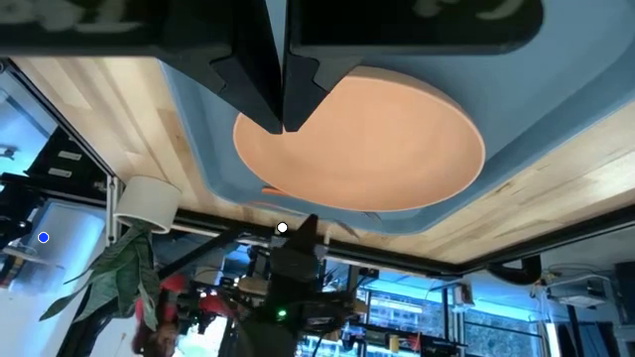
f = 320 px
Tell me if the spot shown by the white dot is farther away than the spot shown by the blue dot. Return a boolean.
False
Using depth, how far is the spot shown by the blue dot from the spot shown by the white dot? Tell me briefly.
Somewhere around 336.5 centimeters.
